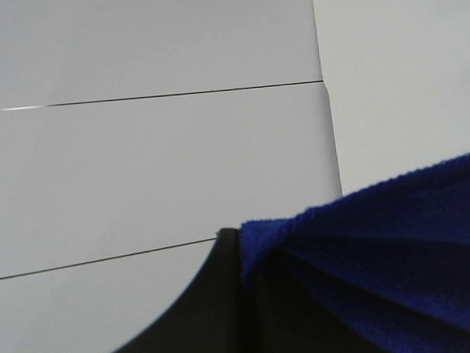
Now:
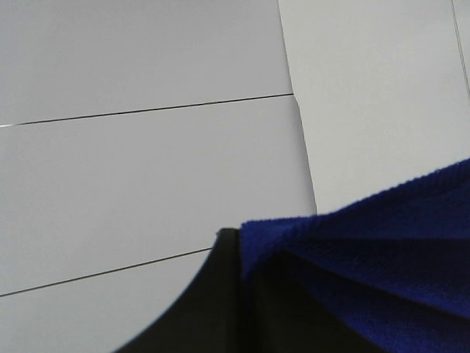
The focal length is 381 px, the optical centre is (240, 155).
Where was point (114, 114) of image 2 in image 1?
[142, 98]
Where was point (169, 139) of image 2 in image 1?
[195, 124]
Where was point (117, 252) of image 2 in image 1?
[141, 235]
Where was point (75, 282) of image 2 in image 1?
[100, 262]
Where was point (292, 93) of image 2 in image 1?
[321, 80]
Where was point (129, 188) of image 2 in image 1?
[155, 173]
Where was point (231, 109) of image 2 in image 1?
[258, 95]
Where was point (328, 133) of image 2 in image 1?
[359, 121]
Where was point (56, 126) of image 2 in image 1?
[85, 108]
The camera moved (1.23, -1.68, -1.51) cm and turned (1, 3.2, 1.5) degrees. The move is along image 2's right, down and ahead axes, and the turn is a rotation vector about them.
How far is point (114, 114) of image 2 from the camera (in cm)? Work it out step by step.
Match in image 1: (142, 98)
Lens distortion: small
Corrected for the turn = (142, 98) rotated by (-1, -3.2, -1.5) degrees = (118, 107)
Shift in y = 107 - 114 = -7 px, too small to triangulate
Depth ~ 101.4 cm
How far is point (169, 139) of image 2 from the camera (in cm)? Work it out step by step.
Match in image 1: (195, 124)
Lens distortion: small
Corrected for the turn = (195, 124) rotated by (-1, -3.2, -1.5) degrees = (173, 132)
Shift in y = 132 - 139 = -7 px, too small to triangulate
Depth ~ 104.3 cm
